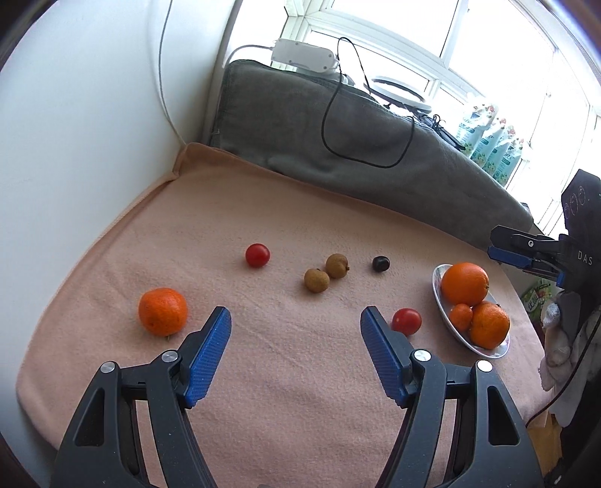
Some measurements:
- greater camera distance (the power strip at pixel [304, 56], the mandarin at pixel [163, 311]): power strip
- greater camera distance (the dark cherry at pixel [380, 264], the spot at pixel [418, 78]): spot at pixel [418, 78]
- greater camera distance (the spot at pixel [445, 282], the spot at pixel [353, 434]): spot at pixel [445, 282]
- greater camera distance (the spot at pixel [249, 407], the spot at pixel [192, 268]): spot at pixel [192, 268]
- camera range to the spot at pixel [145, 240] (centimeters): 21.6
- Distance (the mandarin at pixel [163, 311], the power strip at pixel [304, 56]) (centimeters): 42.1
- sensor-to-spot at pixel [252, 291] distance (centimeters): 21.7
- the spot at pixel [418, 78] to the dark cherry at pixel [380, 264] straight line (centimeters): 114.2
